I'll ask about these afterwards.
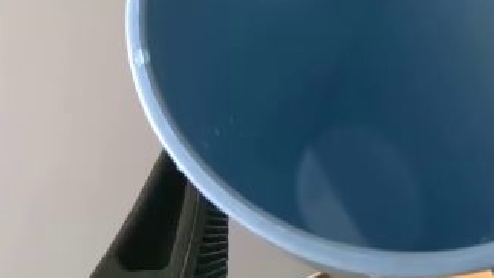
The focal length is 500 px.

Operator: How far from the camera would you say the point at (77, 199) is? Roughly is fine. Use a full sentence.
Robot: In camera coordinates, the point at (77, 199) has a depth of 32 centimeters.
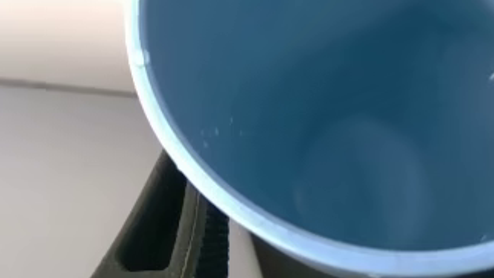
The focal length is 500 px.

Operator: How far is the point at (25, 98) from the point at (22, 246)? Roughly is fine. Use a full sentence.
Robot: The segment joining the point at (25, 98) and the point at (22, 246) has a length of 15 centimeters.
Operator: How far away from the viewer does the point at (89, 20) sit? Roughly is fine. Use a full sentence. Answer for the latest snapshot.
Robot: From the look of it, the point at (89, 20) is 48 centimeters from the camera.
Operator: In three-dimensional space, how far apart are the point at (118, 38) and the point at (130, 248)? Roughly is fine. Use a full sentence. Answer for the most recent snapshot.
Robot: distance from the point at (118, 38) to the point at (130, 248) is roughly 44 centimeters
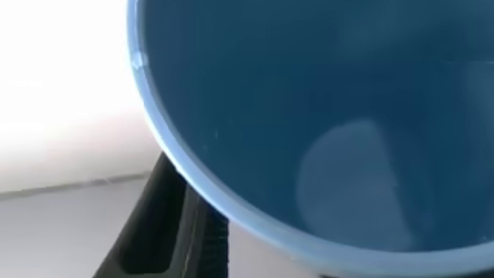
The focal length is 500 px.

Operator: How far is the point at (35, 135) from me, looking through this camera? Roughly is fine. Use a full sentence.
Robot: The depth of the point at (35, 135) is 55 centimeters.
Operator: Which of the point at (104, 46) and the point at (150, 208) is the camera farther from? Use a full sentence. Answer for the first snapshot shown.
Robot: Out of the point at (104, 46) and the point at (150, 208), the one further from the camera is the point at (104, 46).
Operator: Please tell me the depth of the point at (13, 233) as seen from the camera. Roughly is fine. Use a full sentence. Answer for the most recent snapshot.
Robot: The estimated depth of the point at (13, 233) from the camera is 57 centimeters.
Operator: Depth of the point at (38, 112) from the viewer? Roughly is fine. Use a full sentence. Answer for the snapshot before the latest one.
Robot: The z-distance from the camera to the point at (38, 112) is 51 centimeters.
